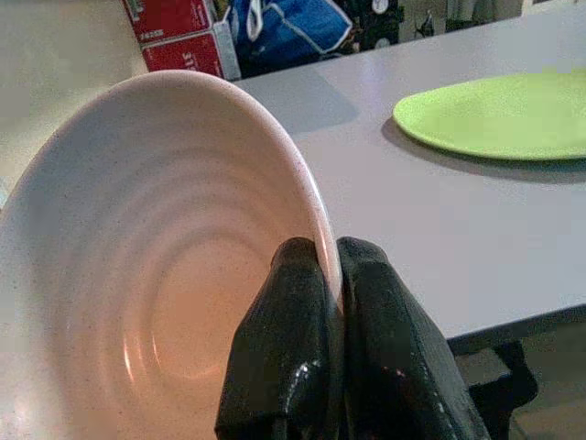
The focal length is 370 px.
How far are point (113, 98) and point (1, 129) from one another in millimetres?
243

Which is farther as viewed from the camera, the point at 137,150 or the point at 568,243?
the point at 568,243

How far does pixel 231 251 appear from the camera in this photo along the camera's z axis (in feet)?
0.458

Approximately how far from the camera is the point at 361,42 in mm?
998

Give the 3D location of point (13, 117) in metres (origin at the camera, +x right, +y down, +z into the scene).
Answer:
(-0.234, -0.085, 0.306)

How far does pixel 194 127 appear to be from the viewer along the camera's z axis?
0.123 meters

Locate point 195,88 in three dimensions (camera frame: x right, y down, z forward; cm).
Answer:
(-2.8, -3.7, 10.3)

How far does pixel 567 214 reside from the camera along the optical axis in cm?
25.3

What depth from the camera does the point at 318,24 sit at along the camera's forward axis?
2.661ft

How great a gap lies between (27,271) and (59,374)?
4.1 cm

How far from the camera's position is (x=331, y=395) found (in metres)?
0.065

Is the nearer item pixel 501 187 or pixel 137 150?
pixel 137 150

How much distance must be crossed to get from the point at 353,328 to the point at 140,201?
4.43 inches

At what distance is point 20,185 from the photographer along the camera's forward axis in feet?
0.441

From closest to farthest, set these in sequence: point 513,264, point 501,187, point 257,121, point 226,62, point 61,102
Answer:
1. point 257,121
2. point 513,264
3. point 501,187
4. point 61,102
5. point 226,62

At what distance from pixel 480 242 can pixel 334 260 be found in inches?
8.13

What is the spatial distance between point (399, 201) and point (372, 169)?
0.061 m

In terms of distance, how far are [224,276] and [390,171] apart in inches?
9.48

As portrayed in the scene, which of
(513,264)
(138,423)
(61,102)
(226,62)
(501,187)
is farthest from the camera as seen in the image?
(226,62)

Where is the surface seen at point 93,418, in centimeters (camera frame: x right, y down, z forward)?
(-7.5, 7.3, 13.8)

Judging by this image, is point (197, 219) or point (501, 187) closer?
point (197, 219)

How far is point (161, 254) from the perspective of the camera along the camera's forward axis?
0.152 meters

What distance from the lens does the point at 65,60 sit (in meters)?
0.418
